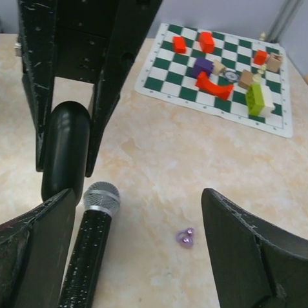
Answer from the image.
Which way should I jog the tool to line it up with the purple earbud at (186,238), left or right?
Answer:
Right.
How far must I push the gripper forward so the fingertips line up with the purple earbud at (186,238)?
Answer:
About 8.4 centimetres.
